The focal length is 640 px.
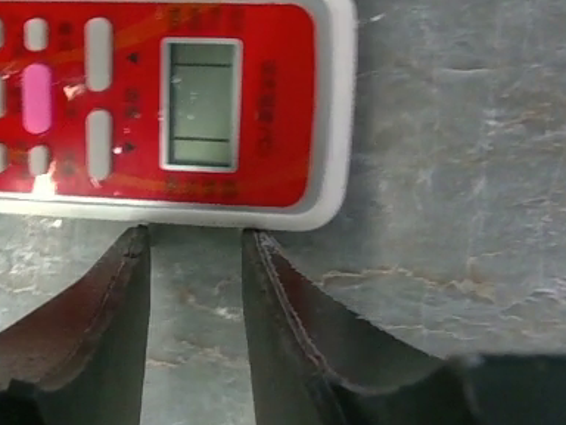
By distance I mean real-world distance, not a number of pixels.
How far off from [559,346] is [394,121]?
0.218 feet

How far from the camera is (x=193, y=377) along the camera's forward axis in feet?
0.541

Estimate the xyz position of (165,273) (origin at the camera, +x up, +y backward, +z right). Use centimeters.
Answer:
(-1.5, -15.7, -2.9)

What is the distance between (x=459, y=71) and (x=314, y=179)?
1.61 inches

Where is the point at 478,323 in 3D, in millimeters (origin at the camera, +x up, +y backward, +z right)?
(-26, -160, 45)

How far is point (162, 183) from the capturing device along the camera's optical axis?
0.134 m

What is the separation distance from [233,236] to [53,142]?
0.048 meters

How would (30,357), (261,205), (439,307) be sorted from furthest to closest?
1. (439,307)
2. (261,205)
3. (30,357)

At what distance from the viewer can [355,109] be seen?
0.146 m

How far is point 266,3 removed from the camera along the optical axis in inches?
4.88

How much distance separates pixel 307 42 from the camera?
127mm

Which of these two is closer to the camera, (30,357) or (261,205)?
(30,357)

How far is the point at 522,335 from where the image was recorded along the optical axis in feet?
0.527

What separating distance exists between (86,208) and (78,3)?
0.144ft

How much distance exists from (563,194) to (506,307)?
0.097ft

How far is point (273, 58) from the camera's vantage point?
0.127 m

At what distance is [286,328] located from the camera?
8.9 cm

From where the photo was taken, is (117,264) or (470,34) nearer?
(117,264)

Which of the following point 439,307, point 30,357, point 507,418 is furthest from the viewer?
point 439,307

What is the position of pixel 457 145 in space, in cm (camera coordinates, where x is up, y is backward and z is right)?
(1.5, -14.9, 3.9)

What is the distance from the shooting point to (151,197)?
13.5 cm

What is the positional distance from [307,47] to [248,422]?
0.097 m
